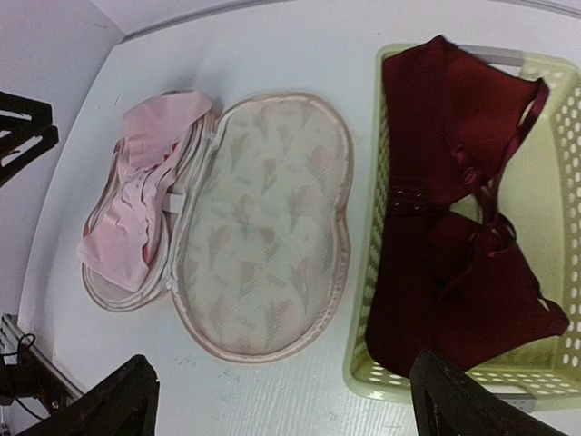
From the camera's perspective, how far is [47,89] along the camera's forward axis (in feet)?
1.655

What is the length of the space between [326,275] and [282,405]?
141mm

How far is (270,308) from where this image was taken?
308mm

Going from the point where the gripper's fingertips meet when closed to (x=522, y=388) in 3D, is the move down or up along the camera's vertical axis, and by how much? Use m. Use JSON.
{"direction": "down", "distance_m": 0.076}

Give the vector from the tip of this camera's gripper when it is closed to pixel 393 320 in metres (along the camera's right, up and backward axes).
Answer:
(0.081, -0.025, -0.122)

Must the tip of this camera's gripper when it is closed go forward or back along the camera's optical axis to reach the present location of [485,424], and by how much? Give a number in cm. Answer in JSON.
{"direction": "back", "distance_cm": 4.0}

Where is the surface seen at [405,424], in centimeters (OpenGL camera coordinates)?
(11.2, -19.1, -23.1)

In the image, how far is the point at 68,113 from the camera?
567mm

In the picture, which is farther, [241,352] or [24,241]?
[24,241]

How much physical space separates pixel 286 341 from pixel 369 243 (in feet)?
0.465

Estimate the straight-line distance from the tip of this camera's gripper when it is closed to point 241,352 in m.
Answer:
0.231

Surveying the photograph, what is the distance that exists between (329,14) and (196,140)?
27.5cm

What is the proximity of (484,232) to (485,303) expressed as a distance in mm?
66

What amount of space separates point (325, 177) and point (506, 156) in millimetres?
189

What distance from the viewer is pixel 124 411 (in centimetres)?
7.4

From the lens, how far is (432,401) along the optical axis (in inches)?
3.21

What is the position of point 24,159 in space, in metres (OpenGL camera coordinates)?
(-0.207, 0.047, -0.185)

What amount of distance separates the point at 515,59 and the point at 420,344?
25.8 centimetres

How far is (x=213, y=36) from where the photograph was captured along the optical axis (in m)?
0.474

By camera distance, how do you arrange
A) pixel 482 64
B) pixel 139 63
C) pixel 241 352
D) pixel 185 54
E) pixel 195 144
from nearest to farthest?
pixel 482 64 → pixel 241 352 → pixel 195 144 → pixel 185 54 → pixel 139 63

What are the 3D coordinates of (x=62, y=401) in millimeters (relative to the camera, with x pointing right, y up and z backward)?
(-360, -297, -355)

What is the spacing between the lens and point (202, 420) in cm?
29.7

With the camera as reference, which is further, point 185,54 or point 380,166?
point 185,54

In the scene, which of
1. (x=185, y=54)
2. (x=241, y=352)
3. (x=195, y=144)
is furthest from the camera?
(x=185, y=54)

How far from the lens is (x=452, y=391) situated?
0.070 meters

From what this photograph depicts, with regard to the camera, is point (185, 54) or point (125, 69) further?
point (125, 69)

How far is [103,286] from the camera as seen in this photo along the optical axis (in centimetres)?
35.7
